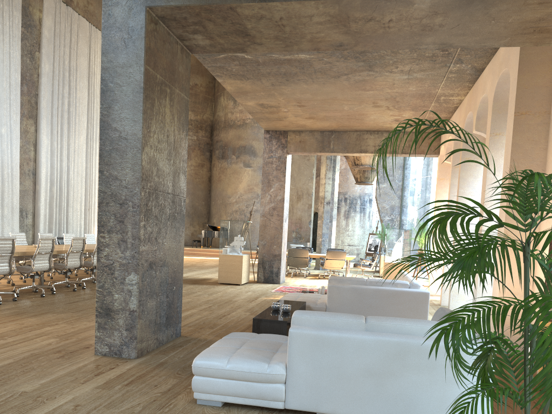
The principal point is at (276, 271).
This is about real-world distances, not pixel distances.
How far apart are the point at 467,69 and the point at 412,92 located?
1297 millimetres

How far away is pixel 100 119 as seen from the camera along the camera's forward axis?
4.46m

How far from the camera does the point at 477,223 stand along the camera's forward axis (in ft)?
7.22

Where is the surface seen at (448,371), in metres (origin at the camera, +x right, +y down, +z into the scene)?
(1.13, 0.66, 3.09)

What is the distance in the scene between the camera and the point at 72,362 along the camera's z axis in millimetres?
4336

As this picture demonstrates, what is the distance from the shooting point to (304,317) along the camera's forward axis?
3.37m

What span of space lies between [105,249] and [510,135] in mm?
4643

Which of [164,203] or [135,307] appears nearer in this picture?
[135,307]

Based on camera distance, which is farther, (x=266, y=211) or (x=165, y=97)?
(x=266, y=211)

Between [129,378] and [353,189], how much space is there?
22.0 metres

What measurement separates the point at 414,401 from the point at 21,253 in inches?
277

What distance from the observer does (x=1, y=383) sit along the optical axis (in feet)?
12.1

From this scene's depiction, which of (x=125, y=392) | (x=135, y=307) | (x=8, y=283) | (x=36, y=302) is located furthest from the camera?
(x=8, y=283)

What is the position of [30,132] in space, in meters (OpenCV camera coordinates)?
(-7.78, -4.39, 15.05)

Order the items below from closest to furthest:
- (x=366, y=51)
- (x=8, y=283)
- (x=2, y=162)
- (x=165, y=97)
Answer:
(x=165, y=97), (x=366, y=51), (x=8, y=283), (x=2, y=162)

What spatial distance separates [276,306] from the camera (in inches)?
218

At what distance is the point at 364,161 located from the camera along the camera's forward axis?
51.6ft

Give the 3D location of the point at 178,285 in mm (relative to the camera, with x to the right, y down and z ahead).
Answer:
(-1128, 166, 5460)

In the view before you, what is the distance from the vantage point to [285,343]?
3.93 m

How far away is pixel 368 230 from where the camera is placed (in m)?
25.0

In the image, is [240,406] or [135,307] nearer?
[240,406]

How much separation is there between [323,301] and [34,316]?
393cm

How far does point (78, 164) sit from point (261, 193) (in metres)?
8.86
